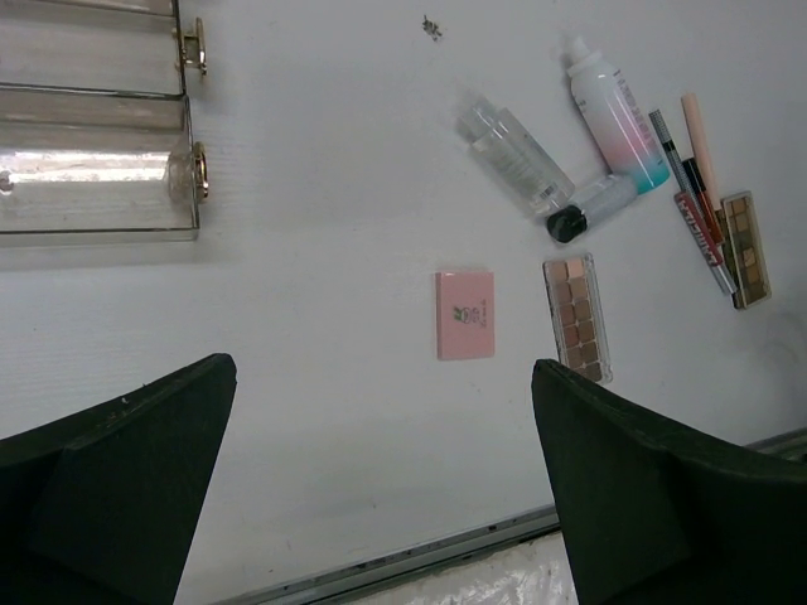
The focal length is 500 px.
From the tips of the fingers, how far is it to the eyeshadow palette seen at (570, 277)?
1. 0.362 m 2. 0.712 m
1
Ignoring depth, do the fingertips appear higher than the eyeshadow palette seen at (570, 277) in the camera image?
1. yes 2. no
2
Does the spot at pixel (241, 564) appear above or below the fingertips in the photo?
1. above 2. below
2
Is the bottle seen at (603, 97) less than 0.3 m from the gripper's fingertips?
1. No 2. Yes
1
